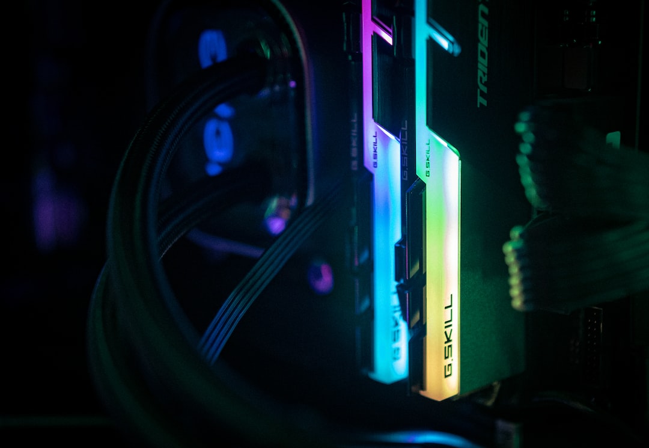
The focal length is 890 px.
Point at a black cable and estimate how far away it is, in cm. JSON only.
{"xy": [265, 273], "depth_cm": 20.7}
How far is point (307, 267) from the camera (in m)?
0.237
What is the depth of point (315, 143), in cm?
22.7
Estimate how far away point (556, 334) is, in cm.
21.2
